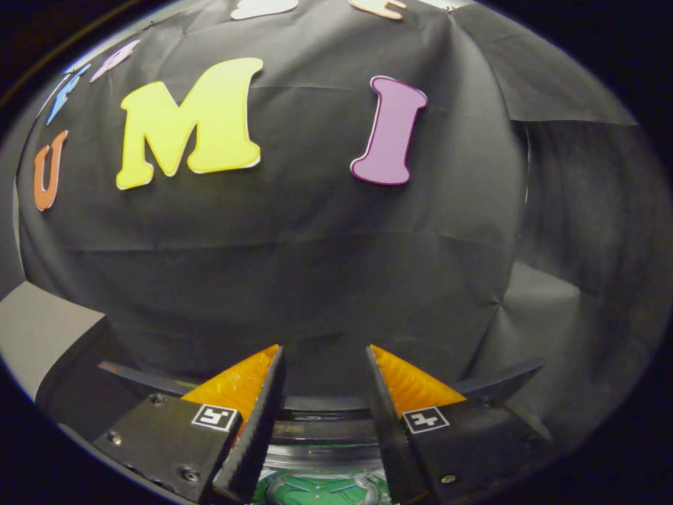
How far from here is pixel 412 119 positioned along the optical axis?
42.5 centimetres

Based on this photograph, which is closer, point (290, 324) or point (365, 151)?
point (365, 151)

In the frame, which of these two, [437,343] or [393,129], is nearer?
[393,129]

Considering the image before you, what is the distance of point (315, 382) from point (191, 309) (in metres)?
0.533

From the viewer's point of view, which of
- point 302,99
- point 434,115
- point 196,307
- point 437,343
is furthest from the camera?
point 437,343

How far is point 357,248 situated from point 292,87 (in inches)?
17.52

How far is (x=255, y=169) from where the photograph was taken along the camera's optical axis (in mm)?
422

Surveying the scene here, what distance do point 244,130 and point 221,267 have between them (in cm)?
35.4

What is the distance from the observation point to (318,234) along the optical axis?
52.3cm

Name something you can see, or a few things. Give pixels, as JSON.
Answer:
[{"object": "washer", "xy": [324, 425]}]

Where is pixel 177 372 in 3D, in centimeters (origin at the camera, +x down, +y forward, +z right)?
(53.5, 64.9, -62.2)

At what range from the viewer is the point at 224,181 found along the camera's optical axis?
420 millimetres

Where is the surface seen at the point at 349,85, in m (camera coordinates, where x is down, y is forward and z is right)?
(-0.397, 0.370, 0.029)

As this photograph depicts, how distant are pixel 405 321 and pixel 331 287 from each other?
26.7 cm

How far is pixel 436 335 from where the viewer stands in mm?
625

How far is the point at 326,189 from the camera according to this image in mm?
476

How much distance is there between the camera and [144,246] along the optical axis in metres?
0.441

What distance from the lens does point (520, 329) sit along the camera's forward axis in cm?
41.8
